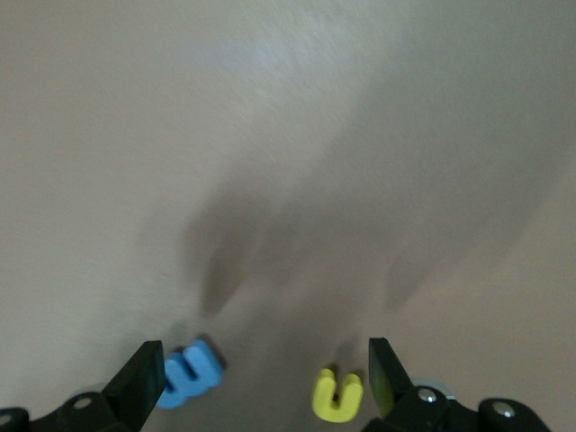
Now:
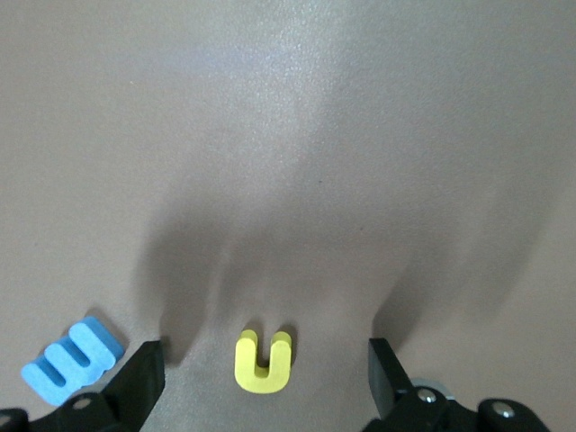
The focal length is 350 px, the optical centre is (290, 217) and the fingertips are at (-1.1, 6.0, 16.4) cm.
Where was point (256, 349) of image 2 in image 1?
[334, 387]
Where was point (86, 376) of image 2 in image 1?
[193, 389]
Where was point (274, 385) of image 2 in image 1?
[344, 416]
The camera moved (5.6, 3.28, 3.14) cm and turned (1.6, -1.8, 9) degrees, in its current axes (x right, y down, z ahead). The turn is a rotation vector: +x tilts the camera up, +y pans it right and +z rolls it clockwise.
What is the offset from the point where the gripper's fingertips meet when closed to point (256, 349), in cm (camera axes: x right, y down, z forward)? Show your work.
Match in image 1: (334, 387)
Lens distortion: small
With the camera's turn undone = (334, 387) rotated by (-1.6, 1.8, -9) degrees = (373, 390)
Disparity in x = 373 - 256 = 117 px
Pixels from centre = 373 - 290 = 83 px
Depth = (focal length * move right - pixels from centre * move ahead) / disparity = (350 * 5.6 - 83 * 3.14) / 117 = (1960 - 260.62) / 117 = 1699.38 / 117 = 14.5 cm
Right of the camera = (x - centre x) * depth / focal length = (256 - 290) * 14.5 / 350 = -1.4 cm
Down from the camera = (y - centre y) * depth / focal length = (349 - 217) * 14.5 / 350 = 5.5 cm
Offset = (right, down, depth) - fingertips = (-1.4, 5.5, 14.5) - (-1.1, 6.0, 16.4) = (-0.3, -0.5, -1.9) cm
Would the fingertips close on that exact spot? yes
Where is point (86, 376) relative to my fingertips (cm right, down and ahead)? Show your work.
Match in image 1: (193, 389)
Lens distortion: small
With the camera's turn undone = (193, 389) rotated by (-1.6, 1.8, -9) degrees = (232, 412)
Disparity in x = 232 - 86 = 146 px
Pixels from centre = 232 - 290 = -58 px
Depth = (focal length * move right - pixels from centre * move ahead) / disparity = (350 * 5.6 - (-58) * 3.14) / 146 = (1960 - (-182.12)) / 146 = 2142.12 / 146 = 14.7 cm
Right of the camera ~ -8.7 cm
Down from the camera ~ 6.8 cm
Offset = (right, down, depth) - fingertips = (-8.7, 6.8, 14.7) - (-1.1, 6.0, 16.4) = (-7.6, 0.8, -1.7) cm
Would the fingertips close on that exact spot? no
